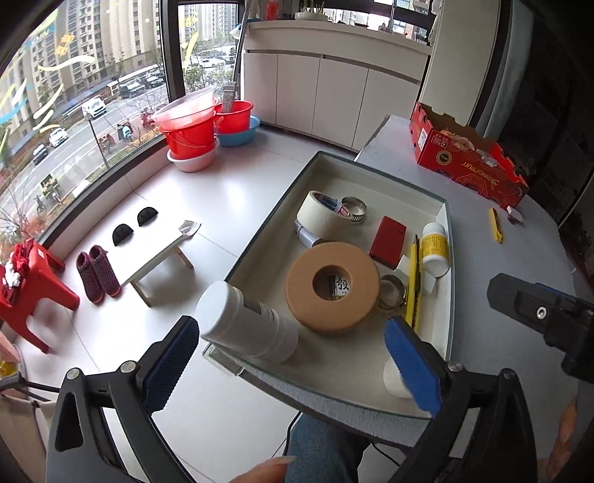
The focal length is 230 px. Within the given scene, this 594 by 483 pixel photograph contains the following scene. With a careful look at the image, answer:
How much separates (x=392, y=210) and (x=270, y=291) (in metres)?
0.202

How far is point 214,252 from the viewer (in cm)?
88.1

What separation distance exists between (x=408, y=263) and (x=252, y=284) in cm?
16.4

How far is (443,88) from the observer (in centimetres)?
63.4

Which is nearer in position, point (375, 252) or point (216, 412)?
point (375, 252)

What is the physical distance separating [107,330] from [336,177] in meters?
0.940

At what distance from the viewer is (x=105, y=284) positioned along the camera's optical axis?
691 millimetres

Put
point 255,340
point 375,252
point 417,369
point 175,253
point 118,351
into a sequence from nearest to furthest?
point 417,369 → point 255,340 → point 375,252 → point 118,351 → point 175,253

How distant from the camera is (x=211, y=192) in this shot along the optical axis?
1.087 meters

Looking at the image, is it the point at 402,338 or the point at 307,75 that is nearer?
the point at 402,338

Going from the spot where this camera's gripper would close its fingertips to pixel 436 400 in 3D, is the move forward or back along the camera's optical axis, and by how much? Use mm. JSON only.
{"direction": "back", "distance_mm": 77}

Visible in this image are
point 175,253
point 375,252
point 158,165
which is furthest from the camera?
point 158,165

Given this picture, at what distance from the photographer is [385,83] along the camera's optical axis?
863 mm

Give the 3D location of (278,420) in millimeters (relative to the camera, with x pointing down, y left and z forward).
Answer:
(496, 37, 551)

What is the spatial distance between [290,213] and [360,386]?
0.201 m

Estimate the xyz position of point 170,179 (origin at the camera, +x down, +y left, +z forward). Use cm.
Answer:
(-43.3, 70.3, 114.7)

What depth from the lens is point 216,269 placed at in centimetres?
83.8

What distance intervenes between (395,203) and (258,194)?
87.6 cm

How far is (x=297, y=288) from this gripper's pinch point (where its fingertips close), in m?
0.057

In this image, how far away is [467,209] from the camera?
32.5 cm

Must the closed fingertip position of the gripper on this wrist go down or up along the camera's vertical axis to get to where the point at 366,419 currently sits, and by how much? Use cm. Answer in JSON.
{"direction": "down", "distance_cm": 10.6}

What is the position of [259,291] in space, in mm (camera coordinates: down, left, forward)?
(35, 30, 210)

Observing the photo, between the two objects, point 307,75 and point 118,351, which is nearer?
point 118,351

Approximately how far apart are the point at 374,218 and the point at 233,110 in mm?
1424

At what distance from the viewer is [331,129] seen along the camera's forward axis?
4.135ft

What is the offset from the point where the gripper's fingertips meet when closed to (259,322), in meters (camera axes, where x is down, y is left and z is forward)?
(0.008, 0.020, 0.006)

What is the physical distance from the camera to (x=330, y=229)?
0.708 feet
